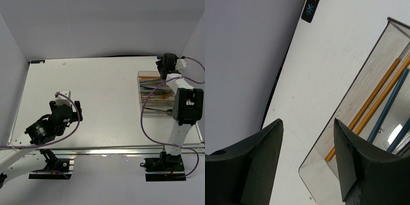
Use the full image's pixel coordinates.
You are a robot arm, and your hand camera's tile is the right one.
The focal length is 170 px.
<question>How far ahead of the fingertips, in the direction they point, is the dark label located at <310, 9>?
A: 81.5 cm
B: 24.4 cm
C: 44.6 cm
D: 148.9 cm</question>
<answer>B</answer>
